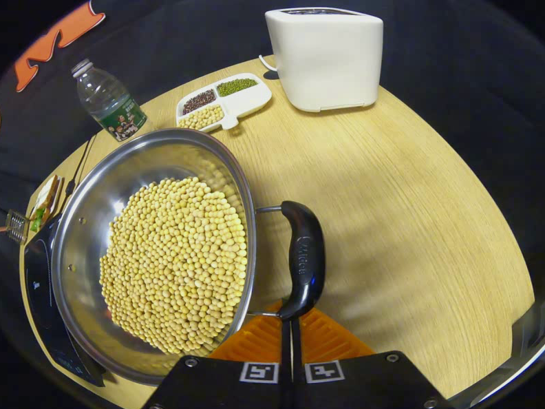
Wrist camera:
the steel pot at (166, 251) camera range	199 millimetres
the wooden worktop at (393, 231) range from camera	170 millimetres
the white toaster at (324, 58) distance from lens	182 millimetres
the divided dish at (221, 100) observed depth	311 millimetres
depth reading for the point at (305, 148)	239 millimetres
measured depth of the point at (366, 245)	169 millimetres
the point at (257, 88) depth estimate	306 millimetres
